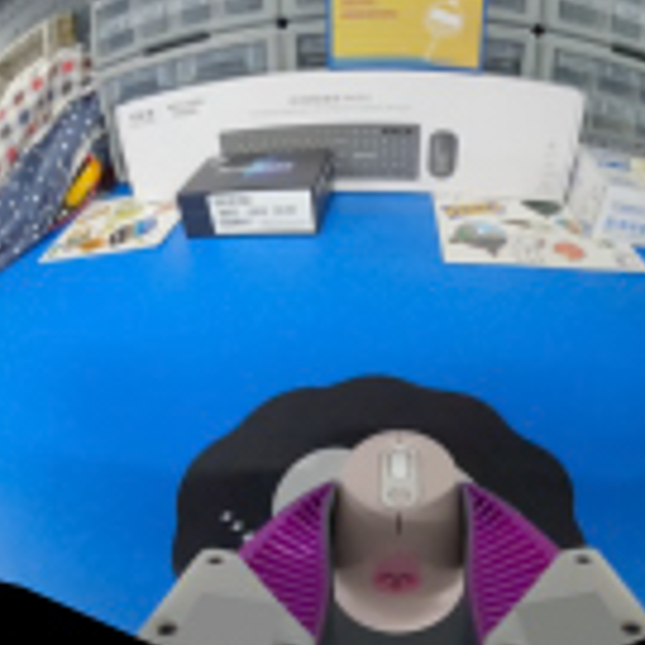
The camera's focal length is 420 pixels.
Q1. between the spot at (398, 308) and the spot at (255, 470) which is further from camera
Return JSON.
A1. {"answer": "spot at (398, 308)"}

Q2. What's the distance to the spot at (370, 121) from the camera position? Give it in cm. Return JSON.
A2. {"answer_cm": 39.6}

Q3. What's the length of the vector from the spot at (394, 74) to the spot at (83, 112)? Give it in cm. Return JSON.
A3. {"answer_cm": 45.3}

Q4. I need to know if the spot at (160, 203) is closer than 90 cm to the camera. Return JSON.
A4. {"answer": true}

